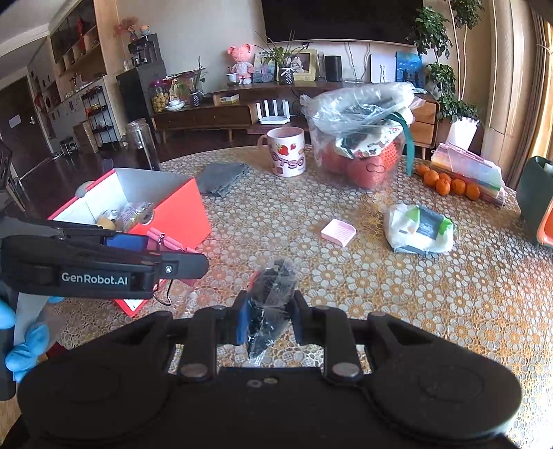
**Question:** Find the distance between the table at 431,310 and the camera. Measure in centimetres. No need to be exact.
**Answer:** 27 centimeters

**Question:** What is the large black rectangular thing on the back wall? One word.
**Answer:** Television

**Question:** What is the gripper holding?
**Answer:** The gripper at the bottom is holding a crumpled, partly clear plastic wrapper or bag.

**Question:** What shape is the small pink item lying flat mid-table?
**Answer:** It is roughly rectangular.

